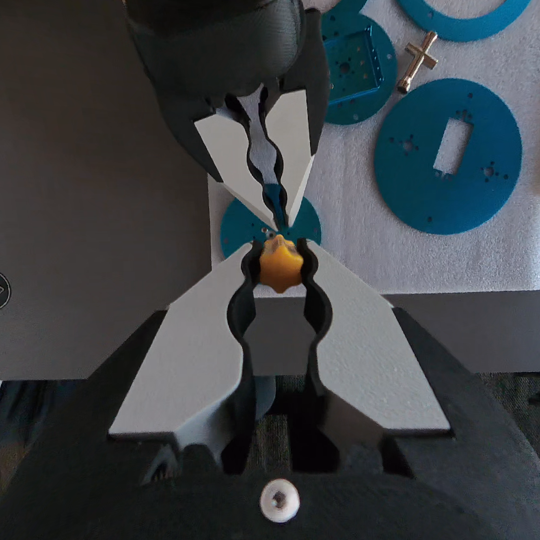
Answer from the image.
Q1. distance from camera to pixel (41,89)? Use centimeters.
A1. about 25.4 cm

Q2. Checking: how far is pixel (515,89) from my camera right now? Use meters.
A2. about 0.250 m

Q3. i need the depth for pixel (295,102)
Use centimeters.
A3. about 18.0 cm

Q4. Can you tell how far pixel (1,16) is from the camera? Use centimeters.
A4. about 24.8 cm

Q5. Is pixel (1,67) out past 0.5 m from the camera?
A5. no

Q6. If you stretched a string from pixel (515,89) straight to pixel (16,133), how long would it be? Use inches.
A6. about 15.2 in

